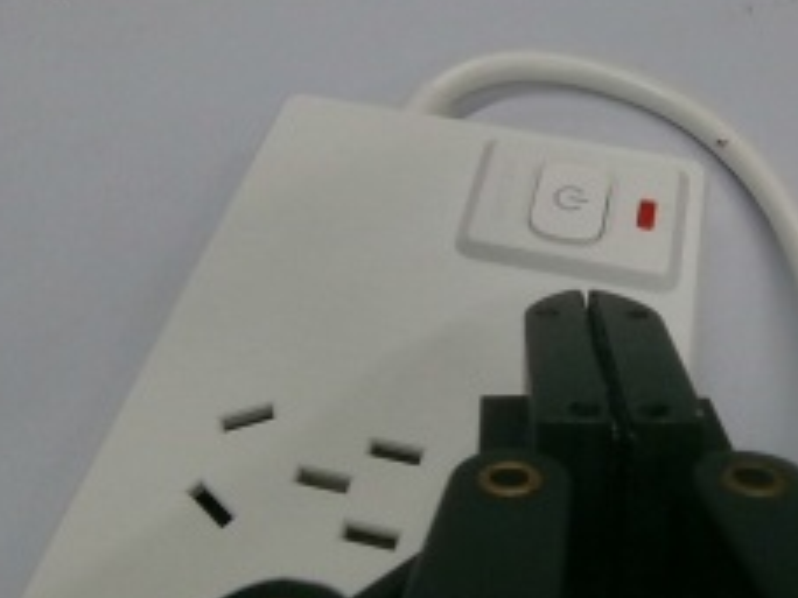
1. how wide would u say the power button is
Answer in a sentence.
The span of the power button from edge to edge is 1.3 cm.
